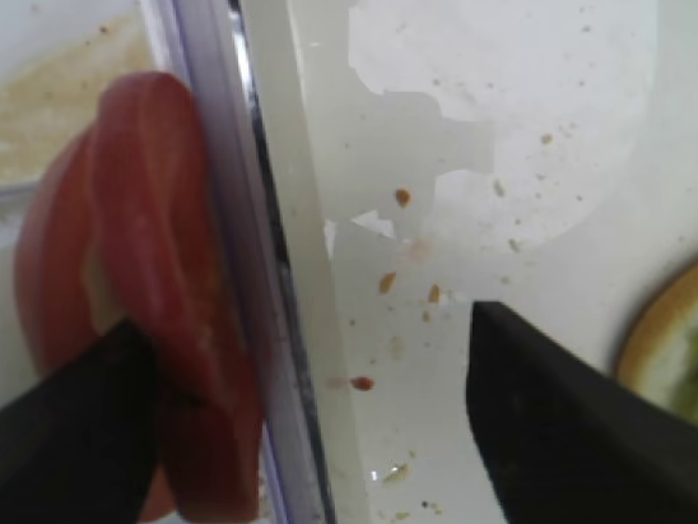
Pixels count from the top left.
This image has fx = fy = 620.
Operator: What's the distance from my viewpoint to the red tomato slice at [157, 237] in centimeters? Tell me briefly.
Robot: Looks like 9.3 cm.
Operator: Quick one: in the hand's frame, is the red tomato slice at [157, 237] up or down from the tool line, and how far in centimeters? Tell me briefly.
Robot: Around 3.2 cm up, I think.
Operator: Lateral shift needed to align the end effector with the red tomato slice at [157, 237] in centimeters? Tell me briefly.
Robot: 2.5 cm left, more or less.
